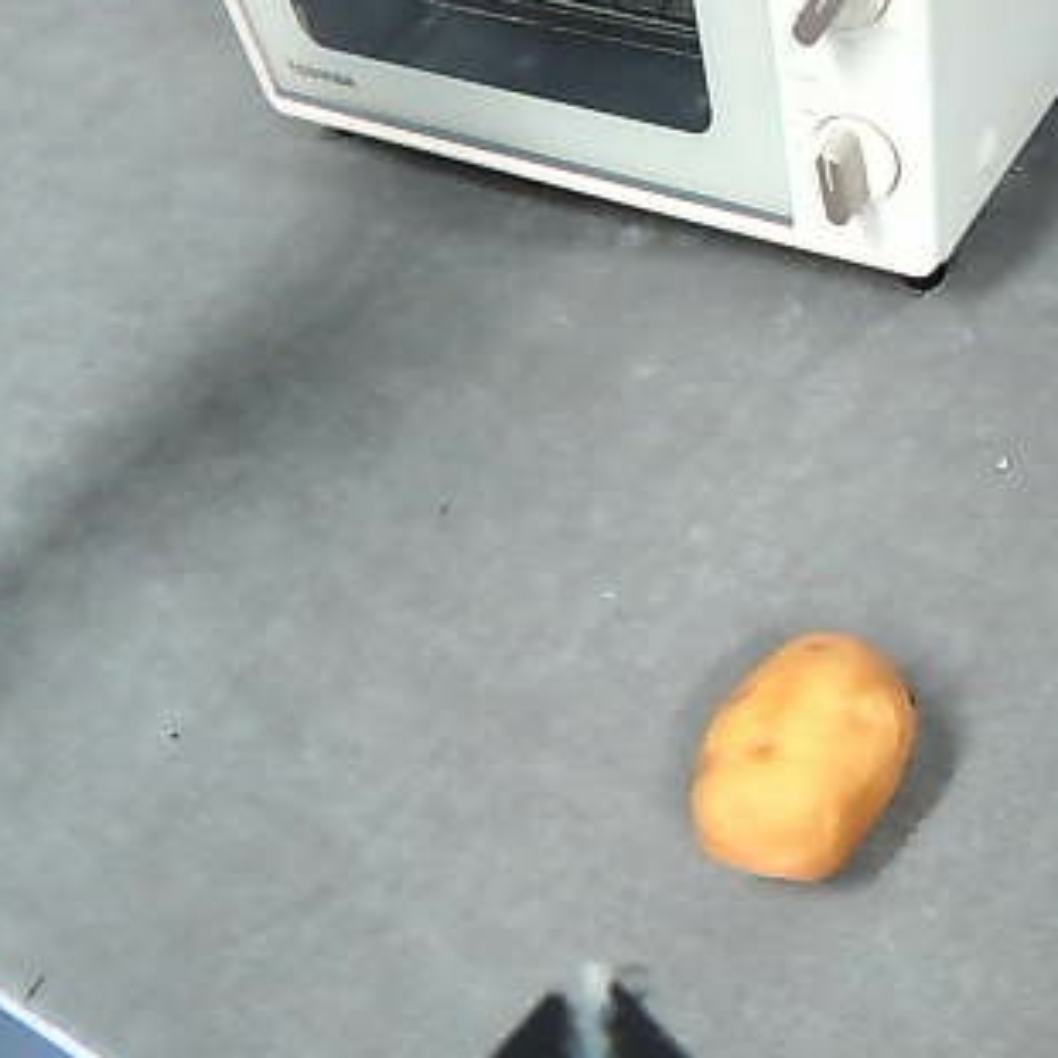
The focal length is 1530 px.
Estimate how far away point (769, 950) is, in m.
0.506
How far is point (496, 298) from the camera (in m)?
0.699
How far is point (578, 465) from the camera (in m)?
0.636
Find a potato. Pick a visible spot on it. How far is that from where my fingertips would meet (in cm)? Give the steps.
Where the fingertips would meet: at (592, 1028), depth ≈ 13.4 cm
Potato: at (813, 738), depth ≈ 48.3 cm
Ahead = object depth - fingertip depth = 48.3 - 13.4 = 34.9 cm
Right of the fingertips ≈ 6.9 cm
Down from the fingertips ≈ -2.4 cm
Total distance = √(ahead² + right² + down²) = √(34.9² + 6.9² + (-2.4)²) = 35.7 cm
